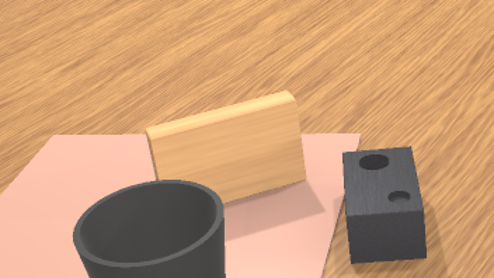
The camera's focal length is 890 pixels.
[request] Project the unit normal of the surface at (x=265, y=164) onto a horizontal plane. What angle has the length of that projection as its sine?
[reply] Roughly 90°
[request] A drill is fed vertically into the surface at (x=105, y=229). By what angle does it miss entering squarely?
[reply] Roughly 82°
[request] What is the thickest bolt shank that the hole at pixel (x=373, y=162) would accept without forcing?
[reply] Roughly 2 cm
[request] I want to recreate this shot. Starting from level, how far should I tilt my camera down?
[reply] Roughly 28°
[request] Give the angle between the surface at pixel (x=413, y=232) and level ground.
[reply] Roughly 90°
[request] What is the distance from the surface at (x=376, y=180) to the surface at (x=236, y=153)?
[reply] Roughly 9 cm
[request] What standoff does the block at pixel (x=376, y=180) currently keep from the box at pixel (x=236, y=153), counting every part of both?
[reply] Roughly 3 cm
